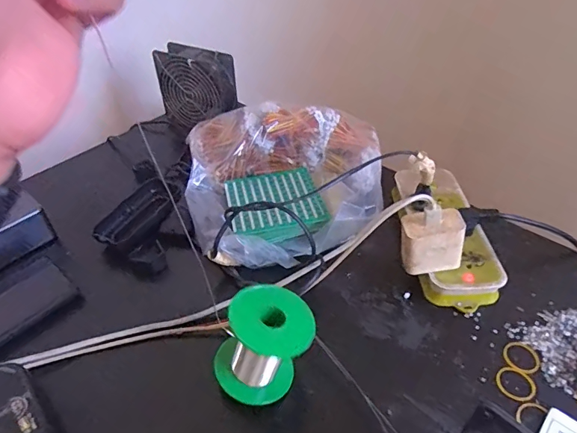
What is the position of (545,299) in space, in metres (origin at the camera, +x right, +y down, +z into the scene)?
(0.264, 0.086, 0.432)

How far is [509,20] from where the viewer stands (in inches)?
36.26

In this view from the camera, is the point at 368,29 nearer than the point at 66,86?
No

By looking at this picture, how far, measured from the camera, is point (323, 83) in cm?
91.8

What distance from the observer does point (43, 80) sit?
5.57 inches

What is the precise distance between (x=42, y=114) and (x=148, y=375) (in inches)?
11.20

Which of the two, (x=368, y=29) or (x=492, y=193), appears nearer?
(x=368, y=29)

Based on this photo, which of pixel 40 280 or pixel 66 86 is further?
pixel 40 280

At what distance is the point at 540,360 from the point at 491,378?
0.052 meters

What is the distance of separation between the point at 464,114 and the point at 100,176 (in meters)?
0.818

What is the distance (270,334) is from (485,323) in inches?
9.00

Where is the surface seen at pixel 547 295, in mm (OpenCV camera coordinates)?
(268, 81, 434)

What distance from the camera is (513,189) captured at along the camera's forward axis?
99.1 centimetres

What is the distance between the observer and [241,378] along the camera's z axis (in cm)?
36.1

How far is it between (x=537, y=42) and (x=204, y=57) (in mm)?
752

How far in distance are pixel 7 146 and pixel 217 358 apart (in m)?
0.270

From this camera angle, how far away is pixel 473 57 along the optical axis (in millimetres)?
959

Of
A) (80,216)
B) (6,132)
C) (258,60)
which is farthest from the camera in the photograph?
(258,60)

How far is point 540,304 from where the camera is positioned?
42.7cm

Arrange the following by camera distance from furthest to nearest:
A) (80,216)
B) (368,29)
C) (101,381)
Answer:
(368,29) → (80,216) → (101,381)

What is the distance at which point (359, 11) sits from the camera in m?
0.872

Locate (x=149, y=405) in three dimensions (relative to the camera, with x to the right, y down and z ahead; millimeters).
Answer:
(-116, 157, 350)

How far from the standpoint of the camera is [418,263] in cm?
40.9
